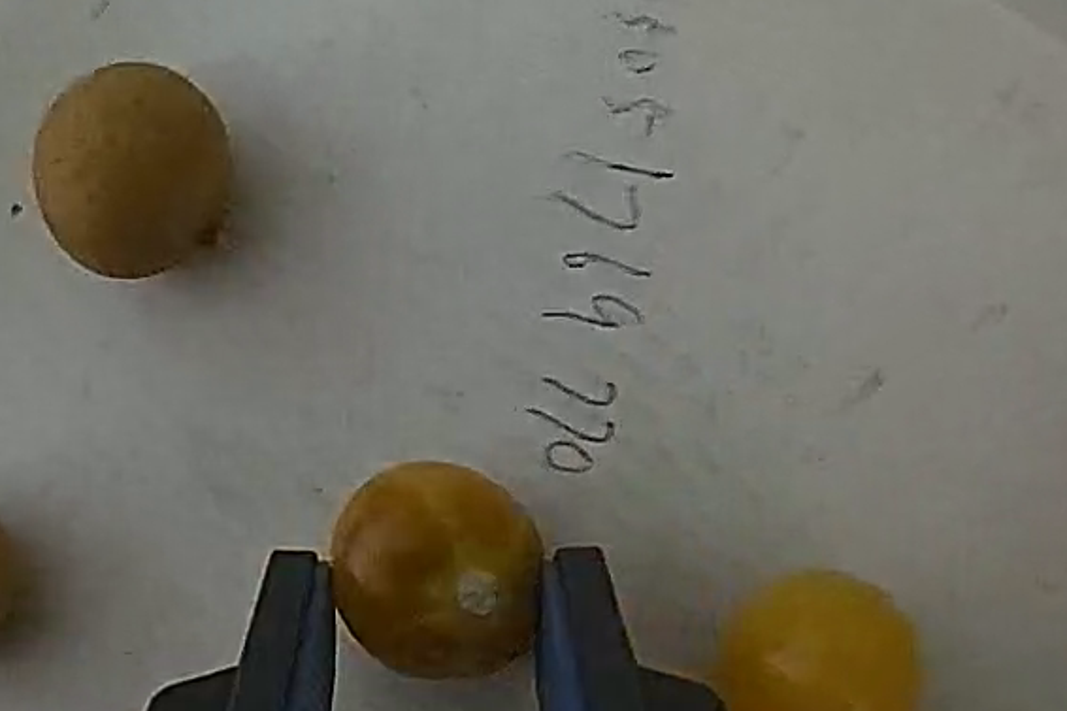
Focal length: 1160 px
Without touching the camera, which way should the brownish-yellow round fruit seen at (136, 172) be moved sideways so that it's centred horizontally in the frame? right
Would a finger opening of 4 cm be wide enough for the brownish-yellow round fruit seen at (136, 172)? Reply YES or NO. YES
